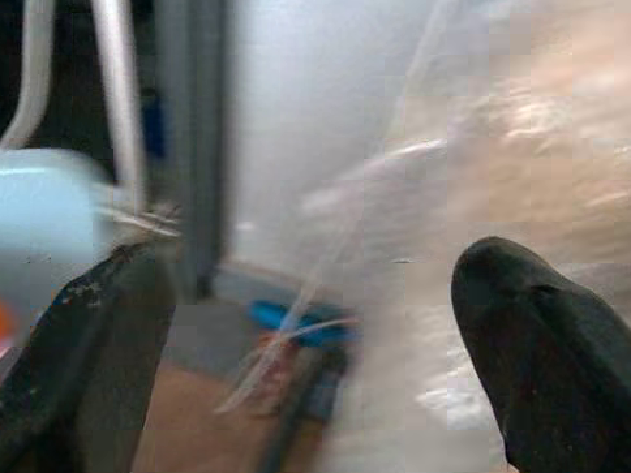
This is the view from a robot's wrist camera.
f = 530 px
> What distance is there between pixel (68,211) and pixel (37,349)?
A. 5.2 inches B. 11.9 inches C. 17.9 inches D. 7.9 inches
B.
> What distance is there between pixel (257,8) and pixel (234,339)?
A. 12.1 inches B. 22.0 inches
B.
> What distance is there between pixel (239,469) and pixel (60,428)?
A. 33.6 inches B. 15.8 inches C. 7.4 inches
A.
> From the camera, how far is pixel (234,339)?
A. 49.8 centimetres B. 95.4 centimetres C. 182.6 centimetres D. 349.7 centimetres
B.
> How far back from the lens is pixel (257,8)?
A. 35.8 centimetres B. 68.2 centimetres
B.
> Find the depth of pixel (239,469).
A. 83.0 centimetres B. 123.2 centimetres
A.
